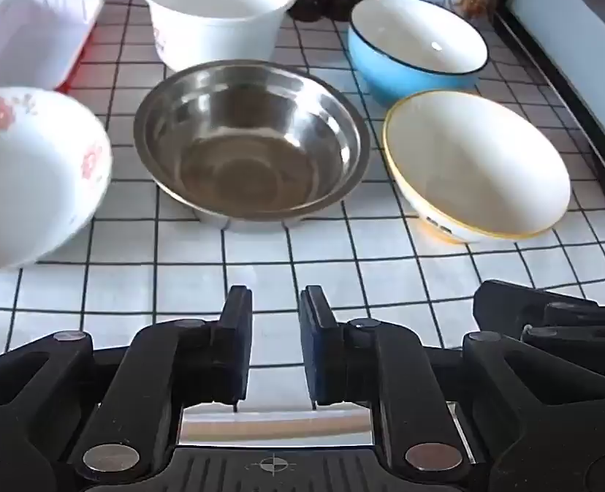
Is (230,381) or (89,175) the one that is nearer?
(230,381)

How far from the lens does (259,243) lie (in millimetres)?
396

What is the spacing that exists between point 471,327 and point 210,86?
0.276 metres

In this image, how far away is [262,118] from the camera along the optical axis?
0.447 metres

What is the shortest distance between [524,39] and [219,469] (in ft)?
2.204

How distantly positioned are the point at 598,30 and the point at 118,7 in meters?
0.533

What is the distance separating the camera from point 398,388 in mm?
81

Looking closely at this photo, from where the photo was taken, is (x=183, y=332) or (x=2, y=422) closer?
(x=2, y=422)

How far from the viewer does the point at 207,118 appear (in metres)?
0.432

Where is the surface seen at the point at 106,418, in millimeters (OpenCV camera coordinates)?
(-26, 24, 70)

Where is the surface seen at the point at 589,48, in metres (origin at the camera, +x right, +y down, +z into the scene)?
(0.312, -0.199, 0.500)

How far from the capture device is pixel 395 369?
0.088 metres

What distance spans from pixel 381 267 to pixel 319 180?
85 millimetres

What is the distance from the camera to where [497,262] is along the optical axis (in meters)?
0.421

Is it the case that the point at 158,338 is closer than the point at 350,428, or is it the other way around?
the point at 158,338

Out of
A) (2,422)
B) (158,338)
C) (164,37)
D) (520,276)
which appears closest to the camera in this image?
(2,422)

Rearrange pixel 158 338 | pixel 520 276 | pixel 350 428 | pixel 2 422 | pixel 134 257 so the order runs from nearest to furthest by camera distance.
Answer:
1. pixel 2 422
2. pixel 158 338
3. pixel 350 428
4. pixel 134 257
5. pixel 520 276

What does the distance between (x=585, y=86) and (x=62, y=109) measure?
20.28 inches

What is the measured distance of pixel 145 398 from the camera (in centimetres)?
7.5

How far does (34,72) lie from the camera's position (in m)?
0.464

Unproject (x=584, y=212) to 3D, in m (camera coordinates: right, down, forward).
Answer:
(0.270, -0.024, 0.474)

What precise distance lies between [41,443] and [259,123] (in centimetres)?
40.6

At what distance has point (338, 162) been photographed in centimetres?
41.2
